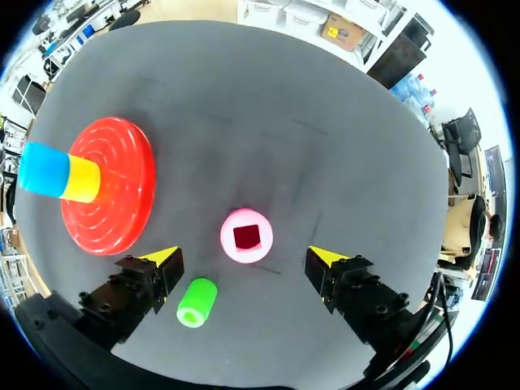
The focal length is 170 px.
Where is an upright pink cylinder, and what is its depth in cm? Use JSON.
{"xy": [245, 232], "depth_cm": 11.1}
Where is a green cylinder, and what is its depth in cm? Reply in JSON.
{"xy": [197, 301], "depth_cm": 11.1}
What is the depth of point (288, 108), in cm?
18.1
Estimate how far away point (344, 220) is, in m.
0.167
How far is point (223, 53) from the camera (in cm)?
18.9
